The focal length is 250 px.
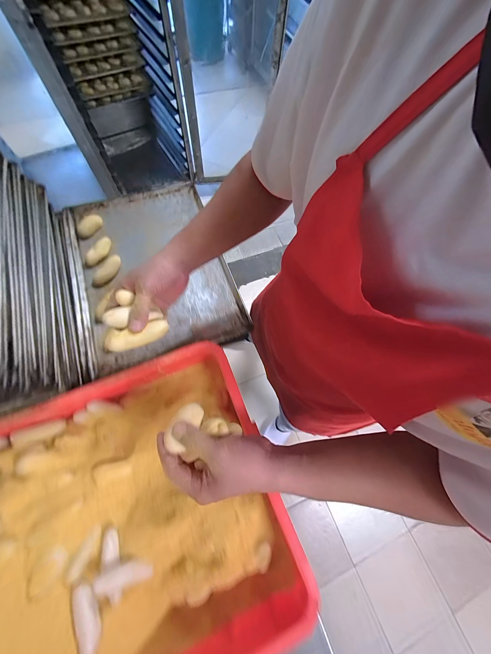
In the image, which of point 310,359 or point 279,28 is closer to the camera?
point 310,359

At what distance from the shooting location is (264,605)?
15.49 inches

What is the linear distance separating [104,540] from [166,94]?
190.2 centimetres

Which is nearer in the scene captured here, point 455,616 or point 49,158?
point 455,616

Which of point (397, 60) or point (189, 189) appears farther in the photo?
point (189, 189)

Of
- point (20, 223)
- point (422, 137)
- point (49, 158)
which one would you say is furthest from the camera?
point (49, 158)

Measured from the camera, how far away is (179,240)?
37.8 centimetres

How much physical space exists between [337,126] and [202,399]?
0.460 m

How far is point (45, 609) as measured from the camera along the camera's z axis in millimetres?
365

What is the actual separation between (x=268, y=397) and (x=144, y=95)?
6.902ft

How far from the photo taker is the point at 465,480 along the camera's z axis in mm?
235

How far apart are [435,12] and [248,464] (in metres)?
0.374

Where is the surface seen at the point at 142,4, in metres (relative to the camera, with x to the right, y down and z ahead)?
(-0.490, -1.545, 1.137)

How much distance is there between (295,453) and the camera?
31.9 cm

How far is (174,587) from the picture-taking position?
404 mm

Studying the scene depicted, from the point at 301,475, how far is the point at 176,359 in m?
0.268

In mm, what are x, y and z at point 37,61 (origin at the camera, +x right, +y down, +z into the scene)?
(-847, -1090, 997)

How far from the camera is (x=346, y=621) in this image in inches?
41.40

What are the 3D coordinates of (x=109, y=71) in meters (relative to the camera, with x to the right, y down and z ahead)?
(-0.807, -1.524, 1.436)

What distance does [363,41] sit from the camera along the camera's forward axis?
0.147 meters

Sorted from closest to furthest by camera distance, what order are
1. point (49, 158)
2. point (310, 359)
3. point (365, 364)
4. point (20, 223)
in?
point (365, 364) < point (310, 359) < point (20, 223) < point (49, 158)

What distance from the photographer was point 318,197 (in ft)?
0.708

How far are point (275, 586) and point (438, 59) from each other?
0.621 metres
